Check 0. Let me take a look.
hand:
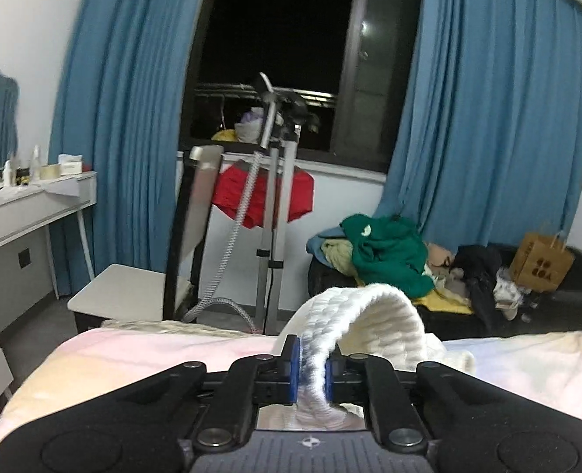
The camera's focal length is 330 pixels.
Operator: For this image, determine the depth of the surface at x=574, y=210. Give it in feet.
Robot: 5.4
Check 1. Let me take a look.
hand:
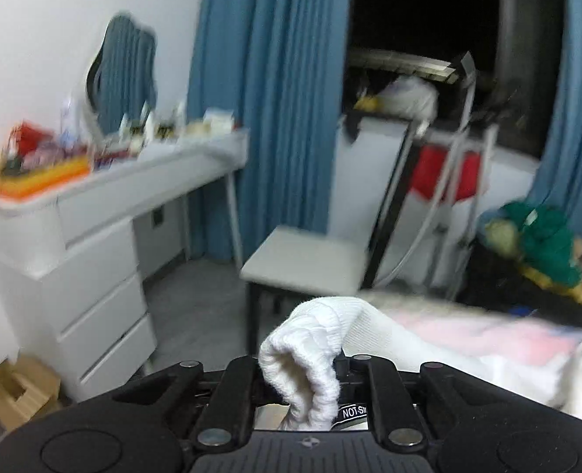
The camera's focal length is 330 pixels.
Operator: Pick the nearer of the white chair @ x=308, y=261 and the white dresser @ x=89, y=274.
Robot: white dresser
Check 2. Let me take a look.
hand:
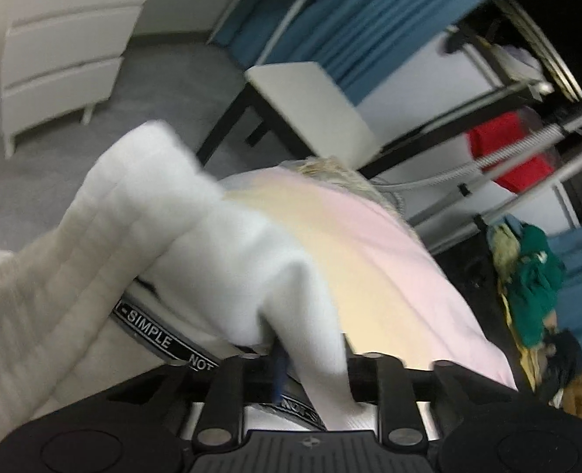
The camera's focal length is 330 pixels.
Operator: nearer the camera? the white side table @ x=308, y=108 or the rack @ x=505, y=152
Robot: rack
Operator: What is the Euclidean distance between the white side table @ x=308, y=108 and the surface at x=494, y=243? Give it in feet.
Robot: 3.0
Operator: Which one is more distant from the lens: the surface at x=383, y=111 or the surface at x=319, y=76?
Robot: surface at x=383, y=111
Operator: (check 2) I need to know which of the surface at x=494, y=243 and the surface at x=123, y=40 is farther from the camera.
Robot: surface at x=494, y=243
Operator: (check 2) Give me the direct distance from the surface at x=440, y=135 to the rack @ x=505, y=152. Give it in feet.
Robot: 0.9
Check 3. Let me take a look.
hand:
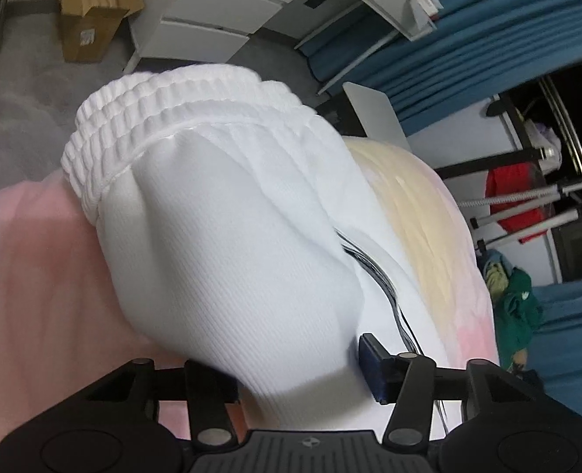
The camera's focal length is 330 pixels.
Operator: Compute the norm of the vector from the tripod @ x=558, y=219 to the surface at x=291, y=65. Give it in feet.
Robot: 5.5
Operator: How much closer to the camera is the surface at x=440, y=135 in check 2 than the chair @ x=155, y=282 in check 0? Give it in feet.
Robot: 1.9
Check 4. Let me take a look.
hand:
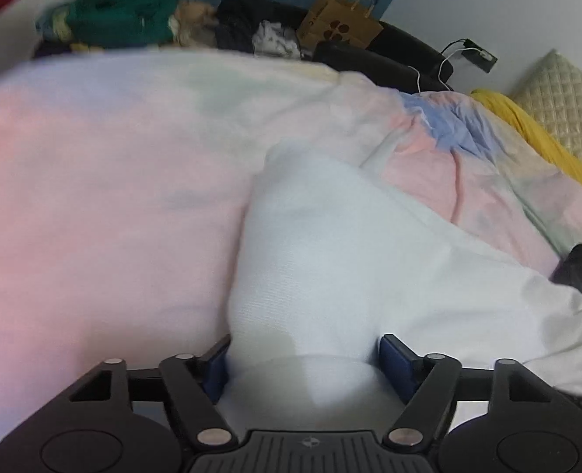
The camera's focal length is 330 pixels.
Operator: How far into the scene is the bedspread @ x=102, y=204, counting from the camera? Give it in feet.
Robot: 0.6
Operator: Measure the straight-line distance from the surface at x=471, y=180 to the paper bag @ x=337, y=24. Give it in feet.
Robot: 4.4
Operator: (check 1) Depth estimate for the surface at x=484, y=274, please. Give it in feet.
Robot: 4.3
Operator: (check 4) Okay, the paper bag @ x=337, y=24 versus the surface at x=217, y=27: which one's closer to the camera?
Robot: surface at x=217, y=27
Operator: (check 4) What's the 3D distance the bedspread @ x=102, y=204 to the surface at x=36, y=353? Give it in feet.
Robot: 0.3
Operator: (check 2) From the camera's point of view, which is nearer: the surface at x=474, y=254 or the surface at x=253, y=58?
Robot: surface at x=474, y=254
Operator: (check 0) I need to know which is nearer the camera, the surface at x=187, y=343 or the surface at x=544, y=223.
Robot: surface at x=187, y=343
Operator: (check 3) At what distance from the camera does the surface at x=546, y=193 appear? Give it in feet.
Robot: 3.3
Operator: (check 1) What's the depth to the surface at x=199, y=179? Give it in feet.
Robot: 4.5
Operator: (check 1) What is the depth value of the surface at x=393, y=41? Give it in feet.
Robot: 5.5
